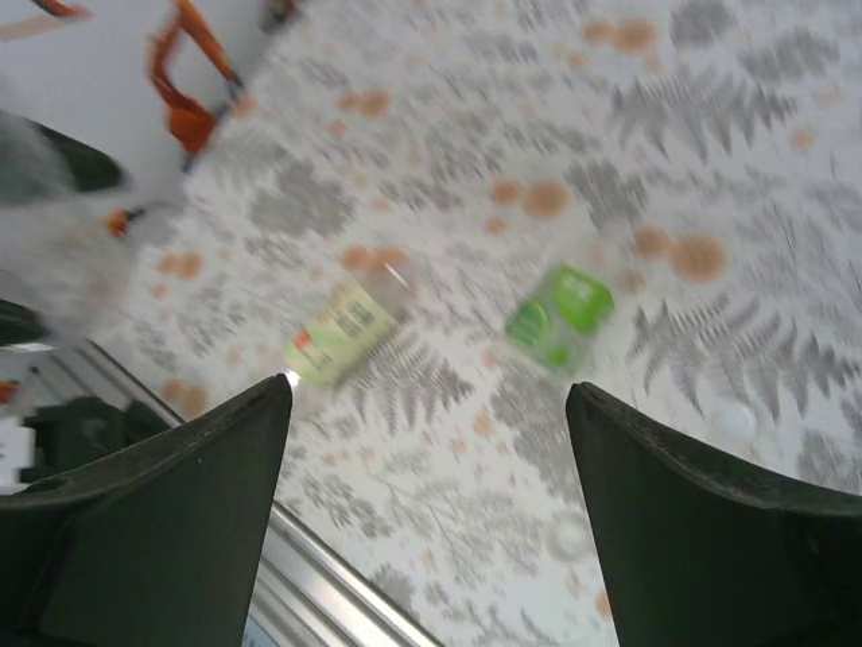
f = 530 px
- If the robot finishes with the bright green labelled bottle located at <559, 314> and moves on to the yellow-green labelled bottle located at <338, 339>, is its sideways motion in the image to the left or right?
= left
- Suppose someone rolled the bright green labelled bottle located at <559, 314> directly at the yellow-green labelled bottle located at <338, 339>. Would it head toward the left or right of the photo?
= left
